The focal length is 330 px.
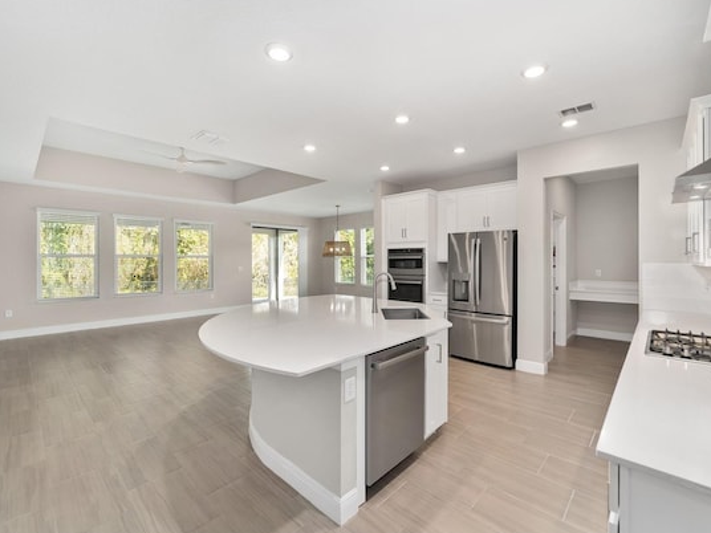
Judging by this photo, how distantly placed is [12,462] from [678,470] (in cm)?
359

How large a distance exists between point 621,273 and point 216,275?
831 centimetres

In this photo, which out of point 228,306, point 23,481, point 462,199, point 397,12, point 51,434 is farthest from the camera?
point 228,306

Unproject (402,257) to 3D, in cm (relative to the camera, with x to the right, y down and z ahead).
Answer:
(74, -13, 503)

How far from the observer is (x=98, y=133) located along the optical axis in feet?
16.3

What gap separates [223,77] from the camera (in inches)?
96.2

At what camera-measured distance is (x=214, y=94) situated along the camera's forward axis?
2.72 metres

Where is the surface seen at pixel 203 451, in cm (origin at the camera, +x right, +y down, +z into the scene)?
(-107, 132, 247)

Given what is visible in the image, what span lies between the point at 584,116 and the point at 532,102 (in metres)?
0.64

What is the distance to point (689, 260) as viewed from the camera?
2.57 meters

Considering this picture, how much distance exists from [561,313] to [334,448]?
181 inches

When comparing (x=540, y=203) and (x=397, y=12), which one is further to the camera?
(x=540, y=203)

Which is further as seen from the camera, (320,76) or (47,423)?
(47,423)

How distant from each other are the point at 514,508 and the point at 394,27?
2.76 m

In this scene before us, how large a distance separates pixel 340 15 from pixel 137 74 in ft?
5.22

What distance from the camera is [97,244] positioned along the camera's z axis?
6.82m

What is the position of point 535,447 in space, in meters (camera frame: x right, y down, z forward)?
(1.31, 1.31, 2.33)

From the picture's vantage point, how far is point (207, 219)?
26.9 feet

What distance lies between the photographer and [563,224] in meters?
4.90

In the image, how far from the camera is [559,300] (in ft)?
16.4

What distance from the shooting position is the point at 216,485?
6.86 ft

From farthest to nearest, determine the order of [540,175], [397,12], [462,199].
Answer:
[462,199] > [540,175] > [397,12]

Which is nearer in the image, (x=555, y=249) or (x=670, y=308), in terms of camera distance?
(x=670, y=308)
